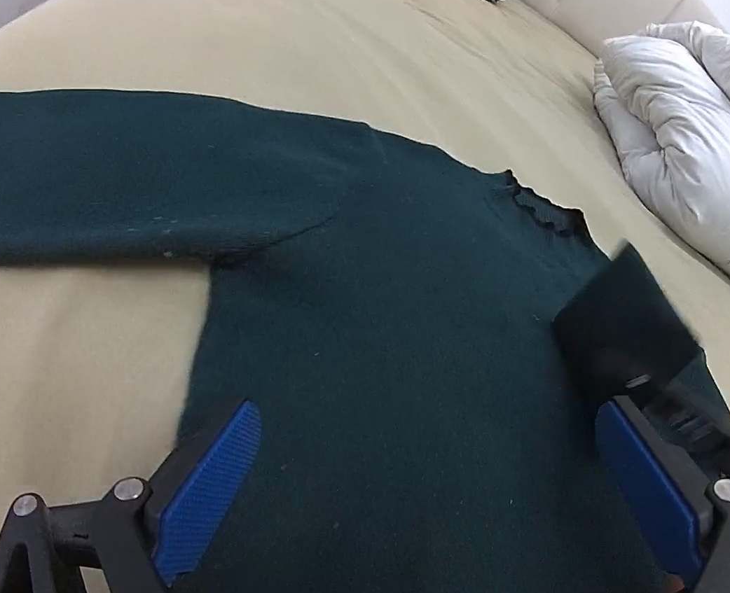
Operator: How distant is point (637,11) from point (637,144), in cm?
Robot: ~119.0 centimeters
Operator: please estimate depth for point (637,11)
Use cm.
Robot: ~122.6 centimeters
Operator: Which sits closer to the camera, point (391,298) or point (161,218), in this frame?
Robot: point (161,218)
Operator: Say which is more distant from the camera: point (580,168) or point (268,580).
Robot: point (580,168)
